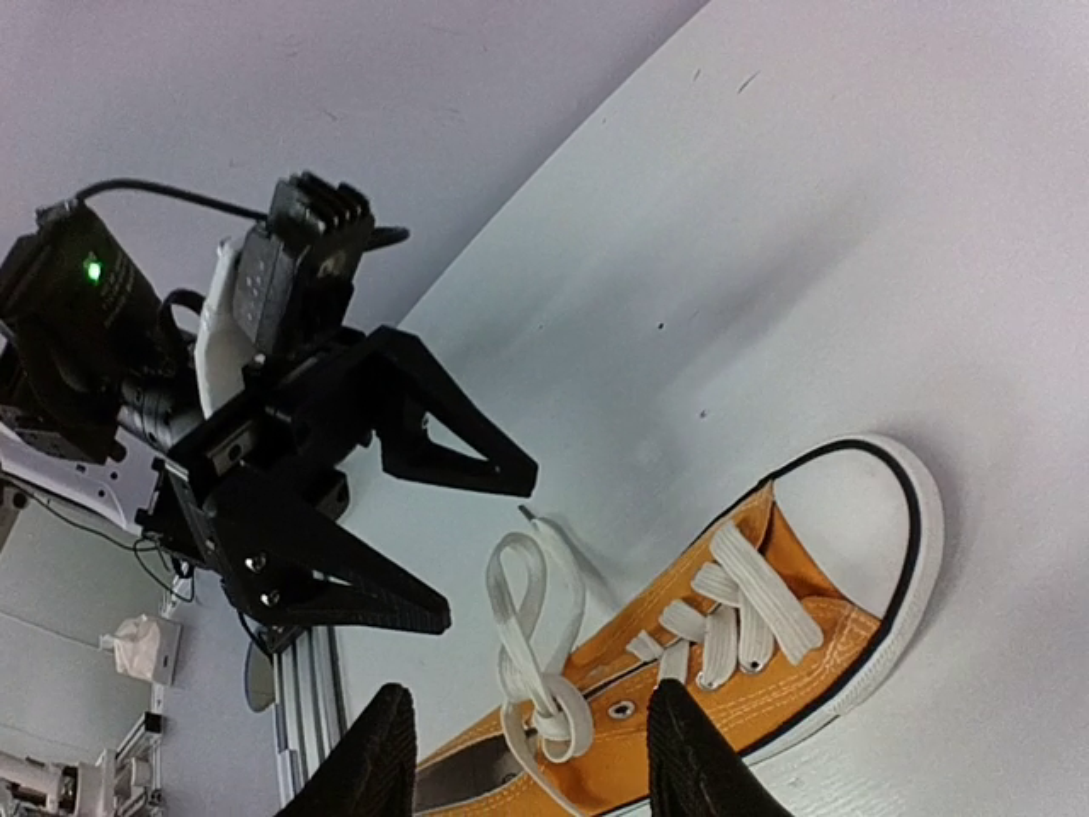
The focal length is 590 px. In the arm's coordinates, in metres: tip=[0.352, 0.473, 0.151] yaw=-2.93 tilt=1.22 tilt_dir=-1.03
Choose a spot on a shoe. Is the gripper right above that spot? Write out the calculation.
Shoe: at (792, 605)
Going straight down, the gripper lands at: (771, 719)
Error right in the image ≈ 0.020 m
Error up in the image ≈ 0.031 m
Image right, in the arm's axes = (cos(yaw), sin(yaw)) = (cos(-2.93), sin(-2.93)) = (-0.978, -0.210)
Image up, in the arm's axes = (-sin(yaw), cos(yaw)) = (0.210, -0.978)
Move = error right × image right + error up × image up = 0.020 × (-0.978, -0.210) + 0.031 × (0.210, -0.978) = (-0.013, -0.035) m
New position = tip + move = (0.352, 0.473) + (-0.013, -0.035) = (0.339, 0.438) m
Distance to move = √((-0.013)² + (-0.035)²) = 0.037 m
Lined up (within 0.02 m)? 0.037 ≥ 0.02, so no
